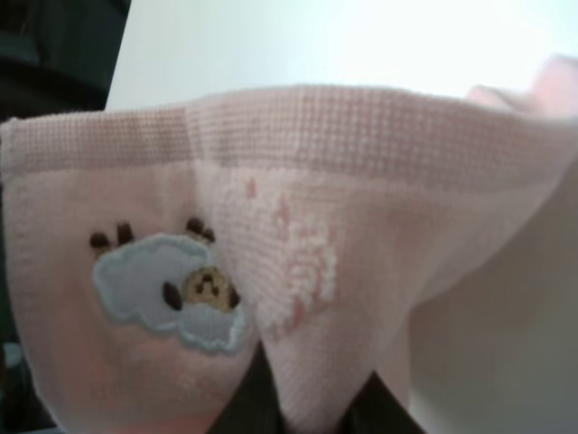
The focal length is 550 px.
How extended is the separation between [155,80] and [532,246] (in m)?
0.304

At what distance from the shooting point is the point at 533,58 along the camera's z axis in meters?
0.174

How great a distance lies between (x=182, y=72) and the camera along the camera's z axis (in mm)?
367

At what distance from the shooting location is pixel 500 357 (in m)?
0.184

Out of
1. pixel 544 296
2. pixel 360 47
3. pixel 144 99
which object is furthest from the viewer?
pixel 144 99

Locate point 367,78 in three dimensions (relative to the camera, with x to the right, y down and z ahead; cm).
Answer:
(3.2, -5.9, 23.2)

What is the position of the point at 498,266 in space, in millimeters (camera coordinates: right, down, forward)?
(68, 16, 182)

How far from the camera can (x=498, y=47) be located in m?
0.184

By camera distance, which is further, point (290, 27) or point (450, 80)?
point (290, 27)

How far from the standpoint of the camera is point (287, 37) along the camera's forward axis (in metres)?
0.275

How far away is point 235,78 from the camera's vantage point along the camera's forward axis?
31.5 cm

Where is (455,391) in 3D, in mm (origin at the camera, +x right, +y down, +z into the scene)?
(58, 61, 197)

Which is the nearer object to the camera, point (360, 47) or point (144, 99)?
point (360, 47)

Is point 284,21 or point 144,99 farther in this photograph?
point 144,99

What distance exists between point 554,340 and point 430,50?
0.110 metres

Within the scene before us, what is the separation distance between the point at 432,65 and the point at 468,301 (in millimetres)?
87

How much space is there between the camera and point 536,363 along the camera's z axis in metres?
0.175

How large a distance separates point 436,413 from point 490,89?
0.117m

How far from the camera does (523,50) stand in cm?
17.7

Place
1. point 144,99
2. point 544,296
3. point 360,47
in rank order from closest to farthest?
1. point 544,296
2. point 360,47
3. point 144,99

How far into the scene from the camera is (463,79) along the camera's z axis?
0.638 ft

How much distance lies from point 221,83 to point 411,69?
0.145m
